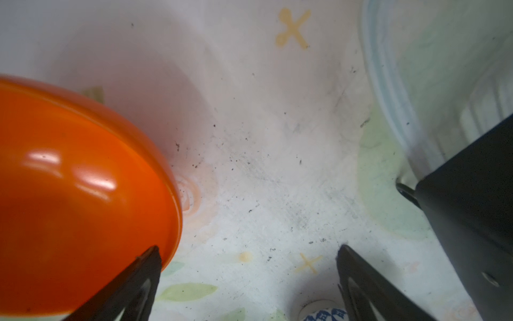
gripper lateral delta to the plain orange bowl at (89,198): Left: 11 cm.
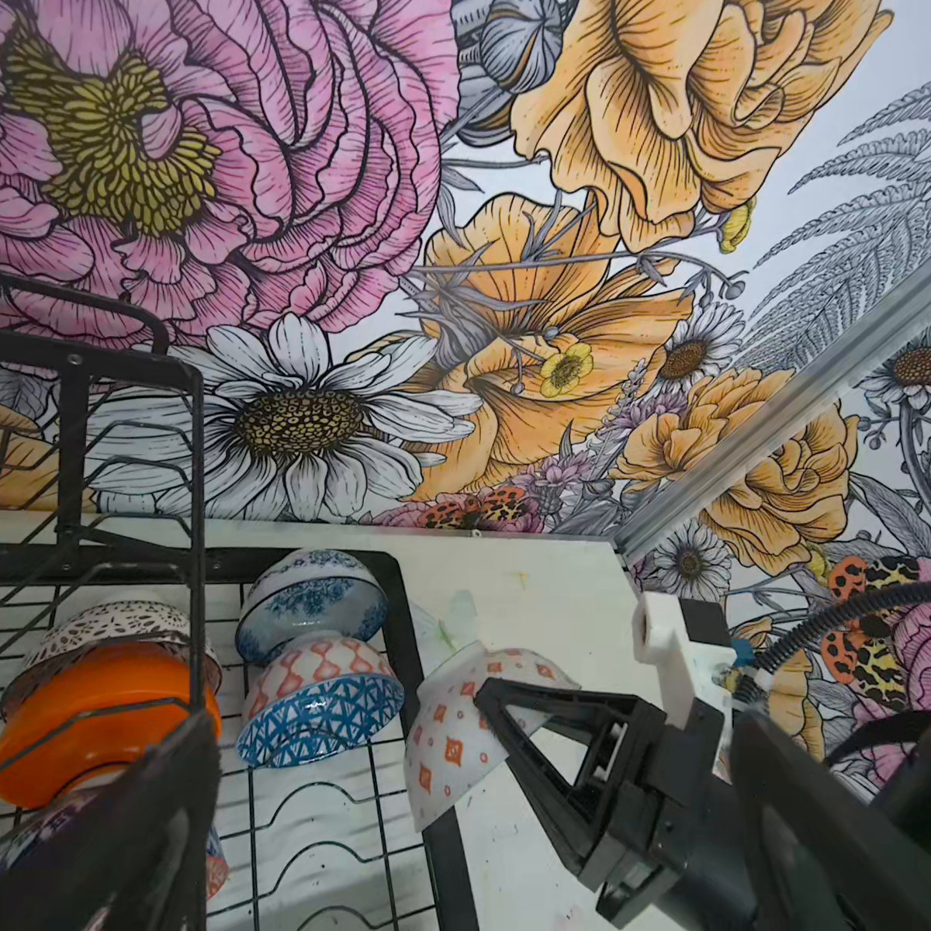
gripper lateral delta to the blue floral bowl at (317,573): Left: 11 cm.
